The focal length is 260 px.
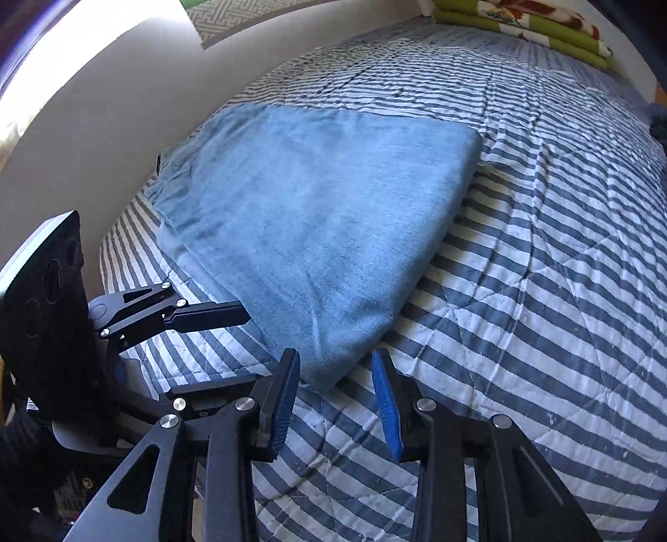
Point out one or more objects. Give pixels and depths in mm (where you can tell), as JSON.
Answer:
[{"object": "blue-and-white striped bedspread", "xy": [542, 271], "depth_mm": 145}, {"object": "wall", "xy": [104, 125]}, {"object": "folded light blue cloth", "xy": [325, 217], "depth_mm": 215}]

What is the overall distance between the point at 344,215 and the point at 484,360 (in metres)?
0.153

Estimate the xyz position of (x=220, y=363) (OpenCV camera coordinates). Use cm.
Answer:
(-9.7, 6.2, 19.9)

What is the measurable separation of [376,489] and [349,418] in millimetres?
52

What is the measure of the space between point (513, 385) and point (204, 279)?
0.935ft

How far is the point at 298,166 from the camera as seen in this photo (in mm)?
258

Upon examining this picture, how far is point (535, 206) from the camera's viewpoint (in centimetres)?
16.5

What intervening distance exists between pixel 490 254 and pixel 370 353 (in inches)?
4.46

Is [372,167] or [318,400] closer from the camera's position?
[318,400]

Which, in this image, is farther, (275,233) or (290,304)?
(275,233)

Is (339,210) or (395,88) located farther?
(395,88)

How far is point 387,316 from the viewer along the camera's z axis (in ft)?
0.532

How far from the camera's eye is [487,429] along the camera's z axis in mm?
60

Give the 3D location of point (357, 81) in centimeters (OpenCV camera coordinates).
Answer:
(4.4, -39.2, 36.5)

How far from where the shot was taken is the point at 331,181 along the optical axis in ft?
0.758

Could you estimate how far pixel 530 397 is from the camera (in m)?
0.116

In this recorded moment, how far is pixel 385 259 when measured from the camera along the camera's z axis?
17.4 cm

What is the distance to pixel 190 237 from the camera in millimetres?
267
